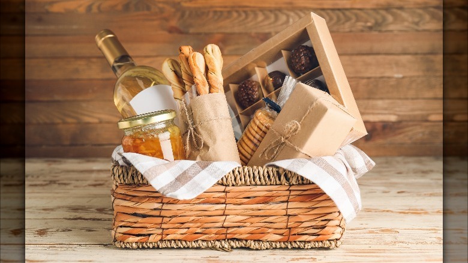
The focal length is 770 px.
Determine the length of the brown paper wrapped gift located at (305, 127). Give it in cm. Approx. 14.4 cm.
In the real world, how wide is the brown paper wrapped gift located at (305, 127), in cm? Approx. 8.5 cm.
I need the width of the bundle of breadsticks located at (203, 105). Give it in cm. Approx. 6.5 cm.
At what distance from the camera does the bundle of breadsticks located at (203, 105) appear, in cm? Approx. 101.9 cm.
